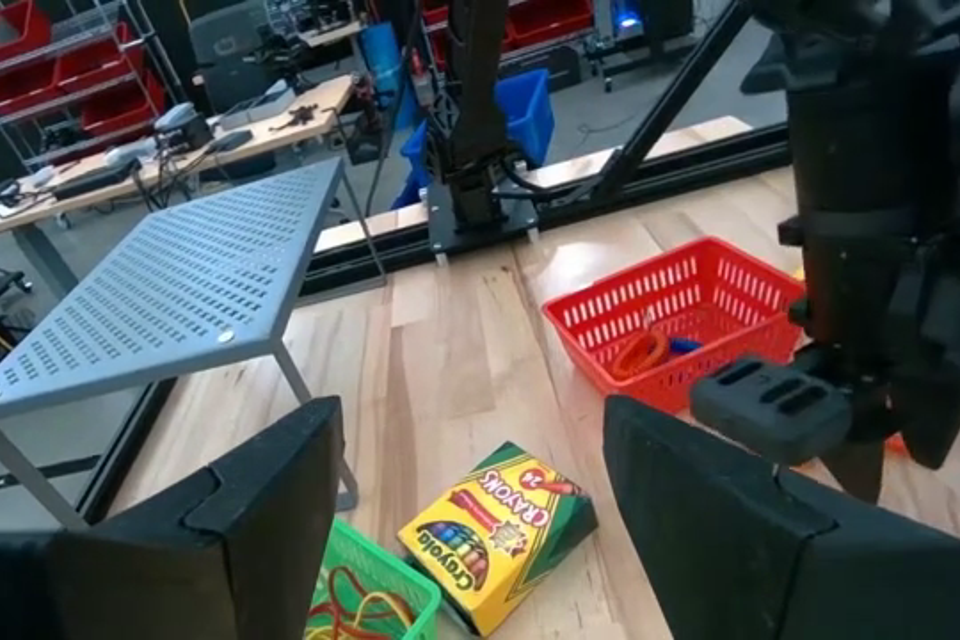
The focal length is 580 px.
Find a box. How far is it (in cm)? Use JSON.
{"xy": [488, 541], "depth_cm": 32.9}
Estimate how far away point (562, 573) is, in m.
0.328
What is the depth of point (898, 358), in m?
0.232
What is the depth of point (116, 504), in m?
0.490
